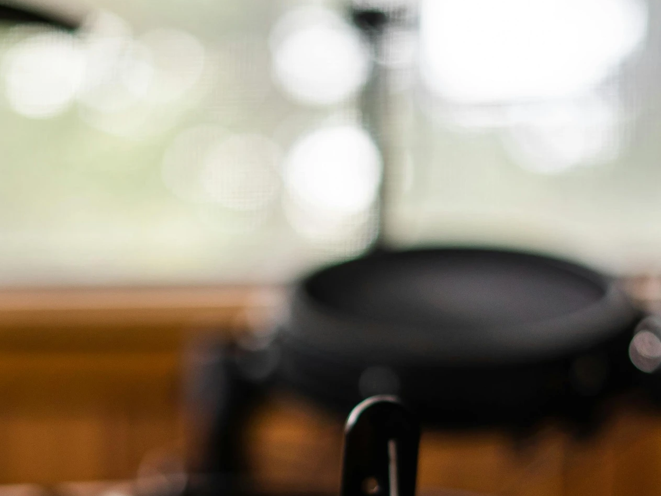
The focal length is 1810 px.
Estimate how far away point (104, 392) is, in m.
1.566
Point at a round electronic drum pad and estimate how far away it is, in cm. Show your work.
Location: (461, 334)
Edge pixels: (282, 329), (630, 339)
Size in the image = √((630 - 282)² + (339 - 329)²) = 348 px
Physical size ≈ 20.2 cm
Distance = focal length · physical size / size in the image = 1810 · 20.2 / 348 = 105.1 cm
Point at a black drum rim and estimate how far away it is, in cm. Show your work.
Location: (452, 341)
Edge pixels: (286, 322), (637, 314)
Size in the image = √((637 - 286)² + (322 - 314)²) = 351 px
Physical size ≈ 20.2 cm
Distance = focal length · physical size / size in the image = 1810 · 20.2 / 351 = 104.2 cm
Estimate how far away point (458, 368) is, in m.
1.009
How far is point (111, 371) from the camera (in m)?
1.556
